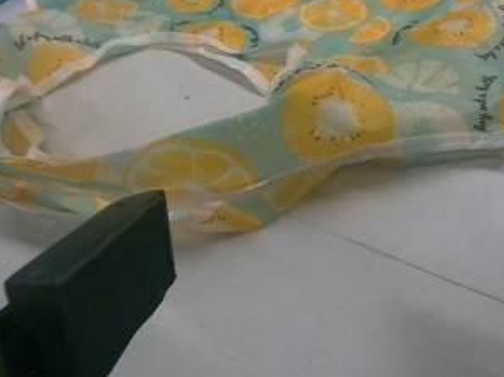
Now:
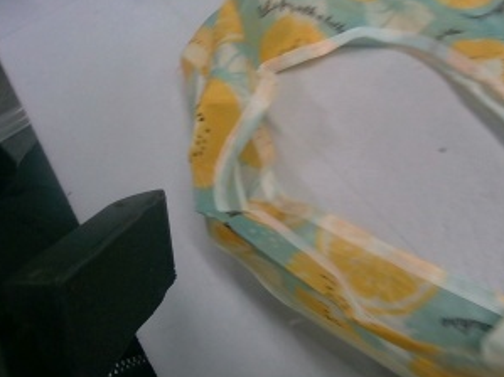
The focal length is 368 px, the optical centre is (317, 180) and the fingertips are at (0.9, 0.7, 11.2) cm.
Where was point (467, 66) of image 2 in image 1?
[192, 39]
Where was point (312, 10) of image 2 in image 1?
[70, 38]
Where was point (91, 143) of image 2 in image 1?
out of view
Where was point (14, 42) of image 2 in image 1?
out of view
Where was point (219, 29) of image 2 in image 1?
out of view
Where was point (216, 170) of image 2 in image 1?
out of view
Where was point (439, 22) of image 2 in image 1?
[173, 21]
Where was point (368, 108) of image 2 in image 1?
[128, 91]
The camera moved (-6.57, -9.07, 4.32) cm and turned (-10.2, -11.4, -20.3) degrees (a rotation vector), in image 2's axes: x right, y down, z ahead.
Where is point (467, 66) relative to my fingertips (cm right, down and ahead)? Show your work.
Match in image 1: (192, 39)
Lens distortion: small
With the camera's turn undone = (192, 39) rotated by (10.2, 11.4, 20.3) degrees = (331, -60)
Shift in x = 331 − 467 = -136 px
Pixels from centre = 331 − 317 = 14 px
Depth = (focal length × move right − pixels from centre × move ahead) ÷ shift = (368 × (-6.57) − 14 × 4.32) ÷ (-136) = (-2417.76 − 60.48) ÷ (-136) = -2478.24 ÷ (-136) = 18.2 cm
Right of the camera = (x − centre x) × depth ÷ focal length = (467 − 317) × 18.2 ÷ 368 = 7.4 cm
Down from the camera = (y − centre y) × depth ÷ focal length = (66 − 180) × 18.2 ÷ 368 = -5.6 cm
Offset = (right, down, depth) − fingertips = (7.4, -5.6, 18.2) − (0.9, 0.7, 11.2) = (6.5, -6.3, 7.0) cm
Would closing now pinch that exact spot? no
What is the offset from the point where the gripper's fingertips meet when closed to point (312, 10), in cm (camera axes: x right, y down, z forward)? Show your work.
Match in image 1: (70, 38)
Lens distortion: small
With the camera's turn undone = (70, 38) rotated by (10.2, 11.4, 20.3) degrees = (218, -92)
Shift in y = -92 − 10 = -102 px
Pixels from centre = -92 − 180 = -272 px
Depth = (focal length × move down − pixels from centre × move ahead) ÷ shift = (368 × (-9.07) − (-272) × 4.32) ÷ (-102) = (-3337.76 − (-1175.04)) ÷ (-102) = -2162.72 ÷ (-102) = 21.2 cm
Right of the camera = (x − centre x) × depth ÷ focal length = (312 − 317) × 21.2 ÷ 368 = -0.3 cm
Down from the camera = (y − centre y) × depth ÷ focal length = (10 − 180) × 21.2 ÷ 368 = -9.8 cm
Offset = (right, down, depth) − fingertips = (-0.3, -9.8, 21.2) − (0.9, 0.7, 11.2) = (-1.2, -10.5, 10.0) cm
Would closing now pinch that exact spot? no
